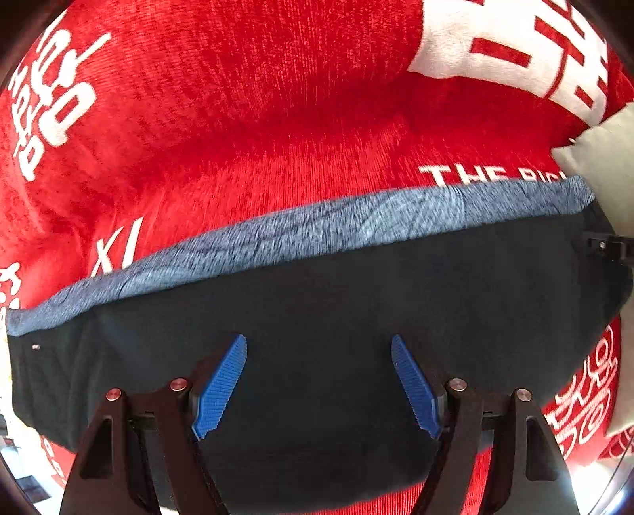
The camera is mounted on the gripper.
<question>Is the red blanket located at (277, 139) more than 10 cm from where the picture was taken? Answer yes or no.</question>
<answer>yes</answer>
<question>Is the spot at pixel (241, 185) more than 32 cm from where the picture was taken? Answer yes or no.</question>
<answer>no</answer>
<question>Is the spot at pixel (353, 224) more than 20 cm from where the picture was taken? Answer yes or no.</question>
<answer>no</answer>
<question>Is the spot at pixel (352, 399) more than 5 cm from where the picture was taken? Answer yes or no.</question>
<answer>yes</answer>
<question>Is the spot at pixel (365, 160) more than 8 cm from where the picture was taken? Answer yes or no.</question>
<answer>yes</answer>
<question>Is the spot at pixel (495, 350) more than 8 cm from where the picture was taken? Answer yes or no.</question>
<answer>yes</answer>
